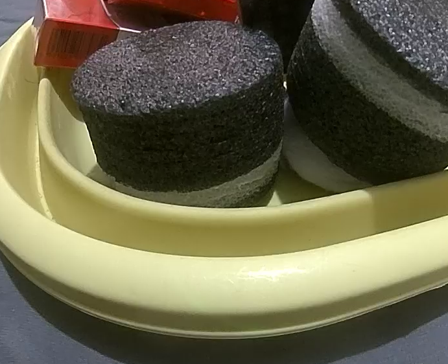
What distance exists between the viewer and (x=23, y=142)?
0.150 metres

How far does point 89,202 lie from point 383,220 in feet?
0.282

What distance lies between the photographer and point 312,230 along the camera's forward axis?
108 mm

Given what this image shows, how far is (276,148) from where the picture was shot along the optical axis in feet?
0.422

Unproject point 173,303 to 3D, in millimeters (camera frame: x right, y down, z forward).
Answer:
(-11, 26, 84)

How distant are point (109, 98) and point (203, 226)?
46mm

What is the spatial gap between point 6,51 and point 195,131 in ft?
0.461

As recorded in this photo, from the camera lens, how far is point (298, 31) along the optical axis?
0.143m

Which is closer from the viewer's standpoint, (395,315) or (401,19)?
(401,19)

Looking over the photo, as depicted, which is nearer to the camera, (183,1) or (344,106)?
(344,106)

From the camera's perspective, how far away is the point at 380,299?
0.296 ft

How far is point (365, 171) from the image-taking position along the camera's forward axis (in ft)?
0.390

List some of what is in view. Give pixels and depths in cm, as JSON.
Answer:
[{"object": "pale yellow basin", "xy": [286, 267], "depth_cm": 8.6}]

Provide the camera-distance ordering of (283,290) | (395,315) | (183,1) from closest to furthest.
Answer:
(283,290) → (395,315) → (183,1)

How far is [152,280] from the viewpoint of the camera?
0.085 metres

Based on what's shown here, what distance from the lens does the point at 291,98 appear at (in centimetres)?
12.7

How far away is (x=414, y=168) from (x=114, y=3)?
0.142 m

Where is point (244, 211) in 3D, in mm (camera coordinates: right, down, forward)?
(6, 8, 108)
